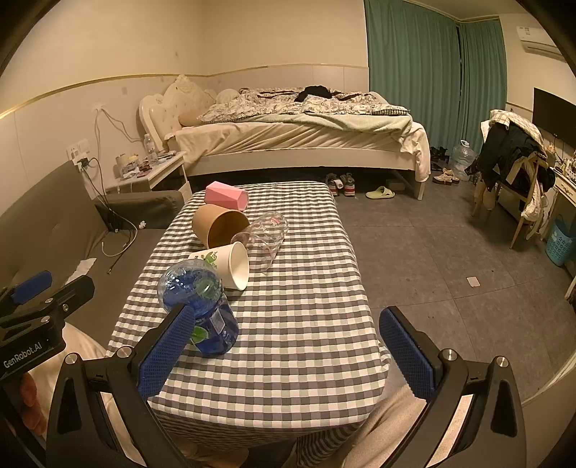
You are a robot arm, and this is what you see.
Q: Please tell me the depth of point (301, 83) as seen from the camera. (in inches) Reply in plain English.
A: From where the picture was taken, point (301, 83) is about 89.5 inches away.
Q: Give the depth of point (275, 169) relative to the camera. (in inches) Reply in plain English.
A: The depth of point (275, 169) is 69.7 inches.
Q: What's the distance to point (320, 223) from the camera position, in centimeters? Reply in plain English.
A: From the viewpoint of this photo, point (320, 223) is 45.3 centimeters away.
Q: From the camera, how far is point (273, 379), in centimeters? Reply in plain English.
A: From the lens, point (273, 379) is about 21.7 centimeters away.
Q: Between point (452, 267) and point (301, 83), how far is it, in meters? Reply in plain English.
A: The straight-line distance between point (301, 83) and point (452, 267) is 2.602 meters.
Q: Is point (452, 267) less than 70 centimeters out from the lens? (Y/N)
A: N
